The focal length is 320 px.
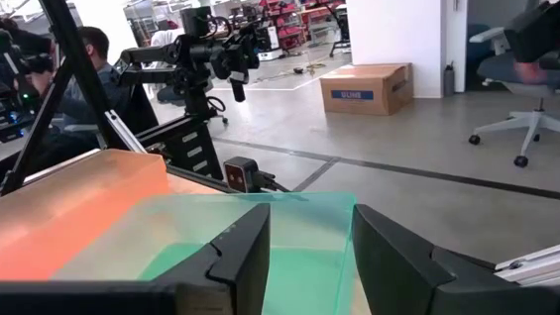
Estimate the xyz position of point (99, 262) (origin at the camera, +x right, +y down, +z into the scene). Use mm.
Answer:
(-187, 109, 332)

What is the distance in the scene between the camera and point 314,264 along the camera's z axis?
0.319 meters

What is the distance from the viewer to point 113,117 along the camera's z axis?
0.734 meters

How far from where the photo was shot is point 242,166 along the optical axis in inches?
17.73

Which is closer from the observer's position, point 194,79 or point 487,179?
point 194,79

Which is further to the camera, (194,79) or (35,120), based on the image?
(194,79)

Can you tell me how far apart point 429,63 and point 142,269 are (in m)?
3.371

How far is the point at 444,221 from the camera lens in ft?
5.319

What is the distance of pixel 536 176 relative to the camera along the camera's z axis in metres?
1.790

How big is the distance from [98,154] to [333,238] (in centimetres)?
49.4

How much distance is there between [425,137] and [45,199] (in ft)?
8.381

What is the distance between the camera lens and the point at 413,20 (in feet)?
10.016

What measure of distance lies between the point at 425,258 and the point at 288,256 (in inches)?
11.20

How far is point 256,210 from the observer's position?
97mm

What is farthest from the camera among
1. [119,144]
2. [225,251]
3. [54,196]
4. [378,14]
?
[378,14]

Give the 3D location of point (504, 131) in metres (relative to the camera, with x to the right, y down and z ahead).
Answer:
(1.695, -0.198, 2.361)

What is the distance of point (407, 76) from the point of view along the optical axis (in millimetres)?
3225

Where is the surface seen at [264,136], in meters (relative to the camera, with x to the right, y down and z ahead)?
(-0.163, -0.219, 3.337)

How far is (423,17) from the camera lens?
2.989m

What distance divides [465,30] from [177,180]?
3.290m

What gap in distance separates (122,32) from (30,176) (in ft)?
13.269

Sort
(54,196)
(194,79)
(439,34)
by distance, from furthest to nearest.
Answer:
1. (439,34)
2. (194,79)
3. (54,196)

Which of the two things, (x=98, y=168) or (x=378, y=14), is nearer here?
(x=98, y=168)
